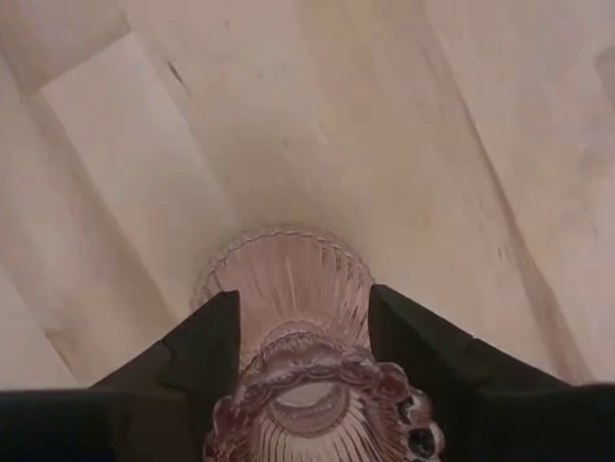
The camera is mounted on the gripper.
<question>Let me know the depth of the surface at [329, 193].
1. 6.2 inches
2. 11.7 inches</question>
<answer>1.</answer>
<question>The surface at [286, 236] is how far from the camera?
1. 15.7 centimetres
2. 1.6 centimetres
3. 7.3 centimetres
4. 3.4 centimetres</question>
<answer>1.</answer>
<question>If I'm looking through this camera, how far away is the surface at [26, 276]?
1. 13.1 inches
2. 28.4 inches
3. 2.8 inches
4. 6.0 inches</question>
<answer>4.</answer>
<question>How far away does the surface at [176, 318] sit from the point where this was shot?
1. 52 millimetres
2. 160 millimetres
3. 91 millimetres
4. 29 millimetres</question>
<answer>2.</answer>
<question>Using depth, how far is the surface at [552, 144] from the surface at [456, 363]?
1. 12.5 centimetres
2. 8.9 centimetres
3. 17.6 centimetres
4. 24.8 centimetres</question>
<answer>1.</answer>
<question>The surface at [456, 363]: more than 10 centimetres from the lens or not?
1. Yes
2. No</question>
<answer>2.</answer>
